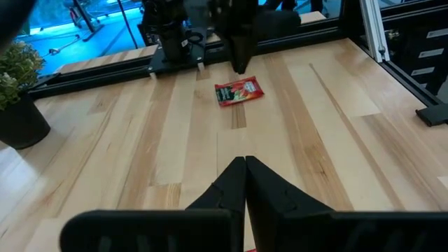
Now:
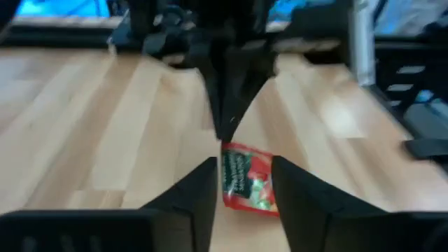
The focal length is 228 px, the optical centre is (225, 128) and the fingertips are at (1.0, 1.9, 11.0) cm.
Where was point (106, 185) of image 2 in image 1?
[167, 180]
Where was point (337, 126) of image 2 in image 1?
[352, 106]
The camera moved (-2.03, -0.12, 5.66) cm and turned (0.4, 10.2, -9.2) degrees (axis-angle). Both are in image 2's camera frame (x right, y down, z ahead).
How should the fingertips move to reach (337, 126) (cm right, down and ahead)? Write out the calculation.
In image 1: (352, 106)
Lens distortion: small
Corrected for the turn = (352, 106) rotated by (-0.4, -10.2, 9.2) degrees = (305, 125)
Shift in x = 305 - 337 = -32 px
Pixels from centre = 305 - 225 = 80 px
Depth = (focal length * move right - pixels from centre * move ahead) / shift = (228 * (-2.03) - 80 * 5.66) / (-32) = (-462.84 - 452.8) / (-32) = -915.64 / (-32) = 28.6 cm
Right of the camera: about 14.2 cm
Down from the camera: about -0.2 cm
From the fingertips = (right, down, depth) - fingertips = (14.2, -0.2, 28.6) - (1.0, 1.9, 11.0) = (13.2, -2.1, 17.6) cm
If I closed now, would that point be between the fingertips? no
